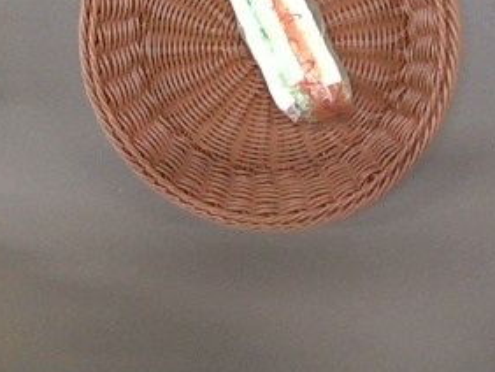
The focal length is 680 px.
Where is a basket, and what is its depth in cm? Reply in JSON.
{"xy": [186, 109], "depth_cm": 58.1}
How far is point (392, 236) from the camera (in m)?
0.608
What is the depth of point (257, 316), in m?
0.637
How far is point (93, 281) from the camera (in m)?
0.639
